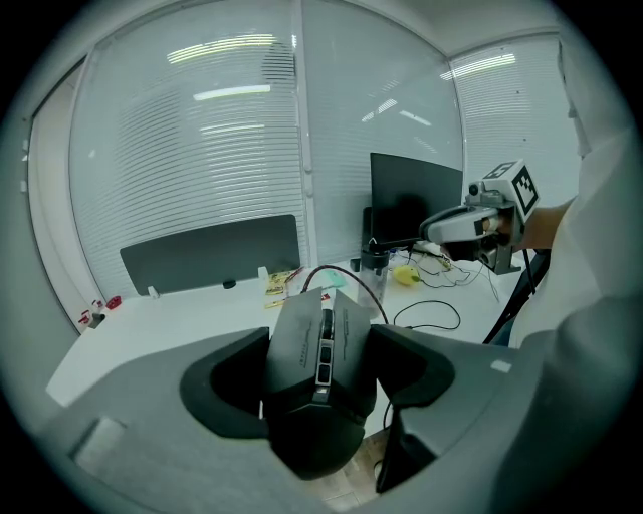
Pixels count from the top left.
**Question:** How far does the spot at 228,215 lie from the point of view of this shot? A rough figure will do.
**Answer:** 0.52 m.

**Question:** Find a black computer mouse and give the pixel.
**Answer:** 306,336

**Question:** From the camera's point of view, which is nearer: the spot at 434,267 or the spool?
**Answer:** I can't tell, because I don't see any spool.

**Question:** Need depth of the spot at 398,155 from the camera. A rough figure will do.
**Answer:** 0.66 m.

